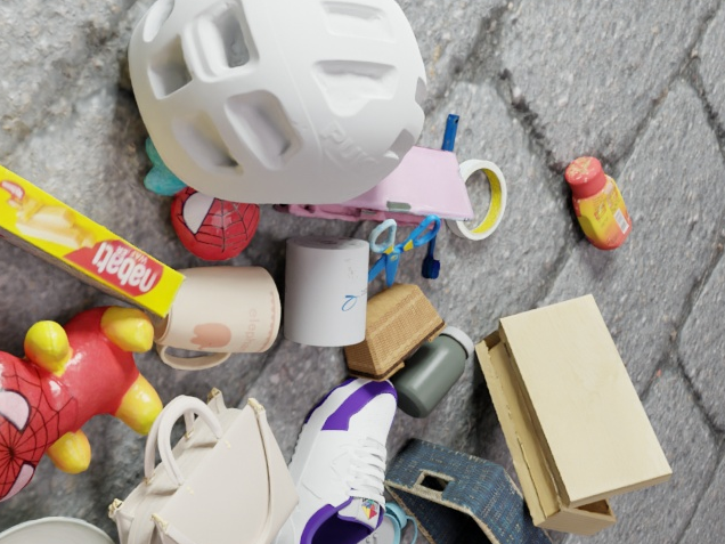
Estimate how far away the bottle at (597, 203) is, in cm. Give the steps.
Opposite edges: (580, 156), (616, 248)
Actual size across the view: about 13.1 cm
Size in the image = sqrt((616 - 580)^2 + (248 - 156)^2) = 99 px
Focal length: about 1050 px
Depth = focal length * actual size / size in the image = 1050 * 13.1 / 99 = 138.9 cm
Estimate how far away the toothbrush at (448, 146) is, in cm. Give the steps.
Opposite edges: (451, 114), (429, 279)
Actual size across the view: about 19.0 cm
Size in the image = sqrt((451 - 429)^2 + (279 - 114)^2) = 166 px
Depth = focal length * actual size / size in the image = 1050 * 19.0 / 166 = 120.2 cm
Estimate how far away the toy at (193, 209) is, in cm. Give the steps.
Opposite edges: (144, 178), (249, 243)
Actual size across the view: about 11.2 cm
Size in the image = sqrt((249 - 144)^2 + (243 - 178)^2) = 123 px
Depth = focal length * actual size / size in the image = 1050 * 11.2 / 123 = 95.6 cm
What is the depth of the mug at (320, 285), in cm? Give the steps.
Opposite edges: (325, 238), (325, 347)
Actual size across the view: about 11.2 cm
Size in the image = 347 - 238 = 109 px
Depth = focal length * actual size / size in the image = 1050 * 11.2 / 109 = 107.9 cm
